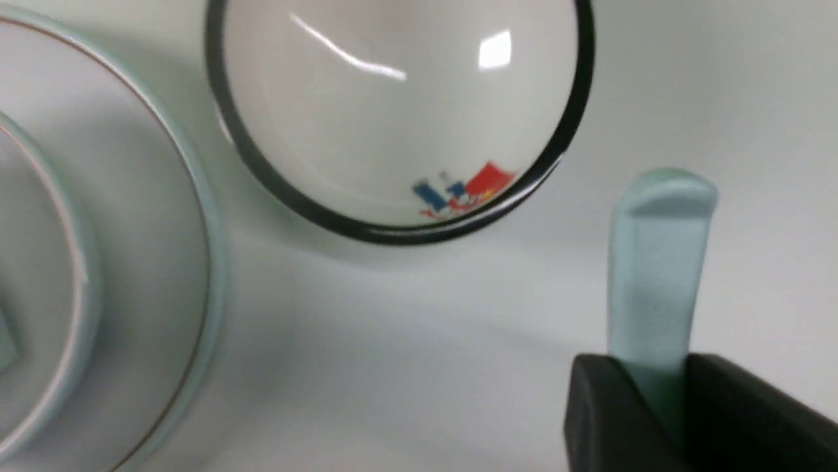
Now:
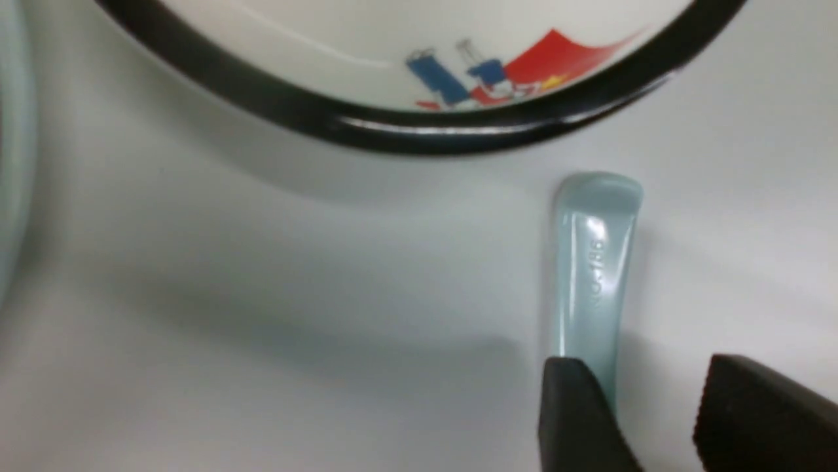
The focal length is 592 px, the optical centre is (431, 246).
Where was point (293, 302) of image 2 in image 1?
[364, 328]
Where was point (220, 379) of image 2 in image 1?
[327, 377]
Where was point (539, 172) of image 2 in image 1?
[496, 238]
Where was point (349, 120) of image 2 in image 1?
[386, 232]
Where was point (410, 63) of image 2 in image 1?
[414, 189]
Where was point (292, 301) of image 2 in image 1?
[363, 328]
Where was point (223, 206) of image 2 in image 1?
[320, 278]
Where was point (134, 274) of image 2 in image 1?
[275, 321]
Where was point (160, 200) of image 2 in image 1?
[286, 279]
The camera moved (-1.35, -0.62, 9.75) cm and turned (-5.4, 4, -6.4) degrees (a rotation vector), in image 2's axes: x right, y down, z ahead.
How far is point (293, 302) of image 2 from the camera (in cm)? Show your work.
Match in image 1: (364, 328)
Lens distortion: small
With the camera's turn undone = (364, 328) rotated by (5.4, -4, 6.4) degrees = (317, 262)
Disparity in y = 262 - 302 = -40 px
Pixels from centre = 262 - 246 = 16 px
Depth = (focal length × move down - pixels from centre × move ahead) / disparity = (592 × (-0.62) - 16 × 9.75) / (-40) = (-367.04 - 156) / (-40) = -523.04 / (-40) = 13.1 cm
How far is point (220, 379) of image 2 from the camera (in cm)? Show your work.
Match in image 1: (327, 377)
Lens distortion: small
With the camera's turn undone = (327, 377) rotated by (5.4, -4, 6.4) degrees = (275, 307)
Disparity in y = 307 - 379 = -72 px
Pixels from centre = 307 - 246 = 61 px
Depth = (focal length × move down - pixels from centre × move ahead) / disparity = (592 × (-0.62) - 61 × 9.75) / (-72) = (-367.04 - 594.75) / (-72) = -961.79 / (-72) = 13.4 cm
